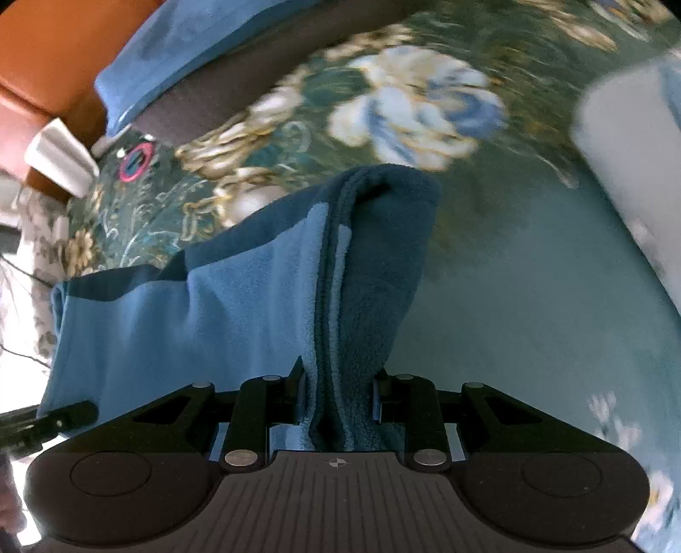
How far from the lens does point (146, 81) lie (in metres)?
0.259

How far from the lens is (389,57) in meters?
0.315

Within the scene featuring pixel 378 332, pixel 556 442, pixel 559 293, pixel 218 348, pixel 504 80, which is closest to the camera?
pixel 556 442

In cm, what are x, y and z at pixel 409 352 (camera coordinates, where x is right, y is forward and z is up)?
(6.1, 26.0, -5.0)

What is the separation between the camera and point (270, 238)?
0.161m

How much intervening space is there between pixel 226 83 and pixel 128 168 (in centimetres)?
21.2

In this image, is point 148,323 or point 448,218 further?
point 448,218

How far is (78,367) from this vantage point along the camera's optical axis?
0.583 feet

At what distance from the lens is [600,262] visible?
22.2 cm

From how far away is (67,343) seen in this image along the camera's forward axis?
0.181 m

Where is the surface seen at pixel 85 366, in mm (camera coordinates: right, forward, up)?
(-187, 178, -55)

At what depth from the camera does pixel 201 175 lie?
353 millimetres

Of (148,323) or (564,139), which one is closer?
(148,323)

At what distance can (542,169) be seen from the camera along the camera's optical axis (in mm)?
251

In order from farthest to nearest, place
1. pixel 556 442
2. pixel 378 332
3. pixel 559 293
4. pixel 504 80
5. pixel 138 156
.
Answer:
pixel 138 156
pixel 504 80
pixel 559 293
pixel 378 332
pixel 556 442

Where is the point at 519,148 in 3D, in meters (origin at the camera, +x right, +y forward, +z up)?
(0.184, 0.260, 0.146)

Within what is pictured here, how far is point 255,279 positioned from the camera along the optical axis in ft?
0.532

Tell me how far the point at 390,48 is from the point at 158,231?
378 millimetres

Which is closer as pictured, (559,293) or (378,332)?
(378,332)

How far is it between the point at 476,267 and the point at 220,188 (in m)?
0.288

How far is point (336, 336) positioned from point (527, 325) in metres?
0.202

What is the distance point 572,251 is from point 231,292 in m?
0.283

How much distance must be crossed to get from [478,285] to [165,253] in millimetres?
342
